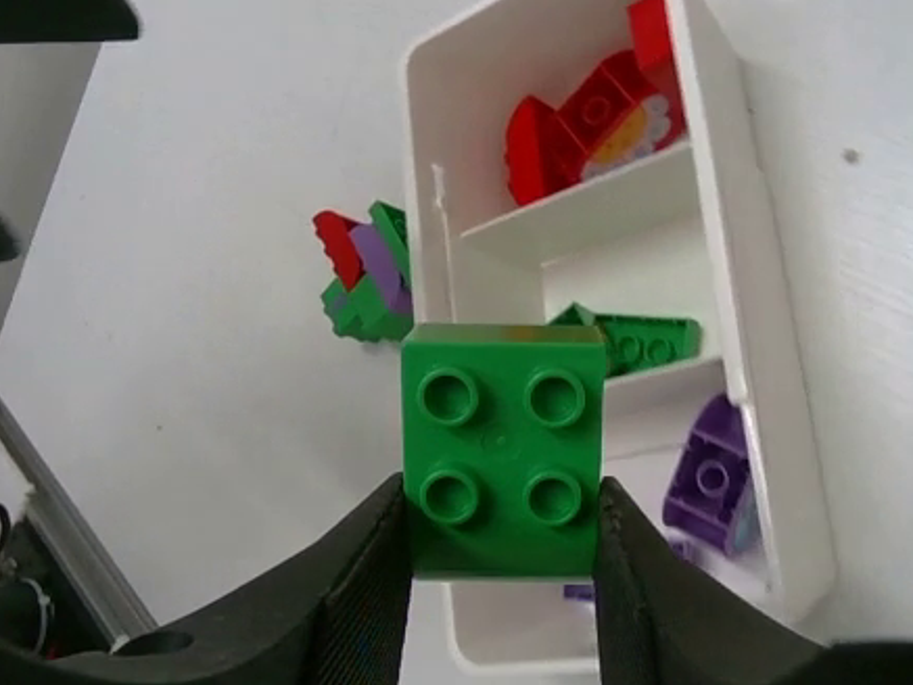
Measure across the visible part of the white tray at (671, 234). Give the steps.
Physical size ≈ 16.0 cm
Edges: (416, 318), (780, 254)
Apparent size = √((780 − 416)² + (318 − 254)²) = 370 px
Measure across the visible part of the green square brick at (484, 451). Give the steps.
Physical size ≈ 3.1 cm
Edges: (404, 451), (600, 451)
Apparent size = 600 − 404 = 196 px
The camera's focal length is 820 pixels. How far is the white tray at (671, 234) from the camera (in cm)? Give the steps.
Depth = focal length × physical size / apparent size = 820 × 16.0 / 370 = 35.5 cm
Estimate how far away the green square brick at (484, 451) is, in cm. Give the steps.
Depth = focal length × physical size / apparent size = 820 × 3.1 / 196 = 13.0 cm
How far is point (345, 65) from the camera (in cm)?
55.3
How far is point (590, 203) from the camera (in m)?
0.363
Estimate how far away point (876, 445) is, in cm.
33.5
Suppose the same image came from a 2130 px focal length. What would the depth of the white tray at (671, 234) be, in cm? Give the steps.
Depth = focal length × physical size / apparent size = 2130 × 16.0 / 370 = 92.1 cm
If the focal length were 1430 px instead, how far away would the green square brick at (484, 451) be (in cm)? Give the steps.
Depth = focal length × physical size / apparent size = 1430 × 3.1 / 196 = 22.6 cm
